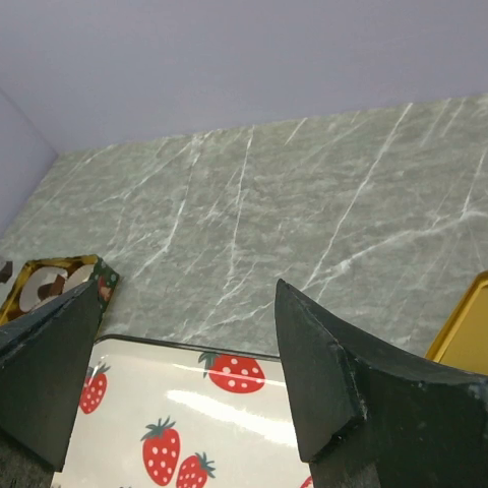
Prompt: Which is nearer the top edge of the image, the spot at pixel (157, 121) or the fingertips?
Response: the spot at pixel (157, 121)

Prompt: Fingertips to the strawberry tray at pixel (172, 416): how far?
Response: 33.4 cm

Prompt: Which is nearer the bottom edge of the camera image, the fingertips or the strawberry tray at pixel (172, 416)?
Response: the strawberry tray at pixel (172, 416)

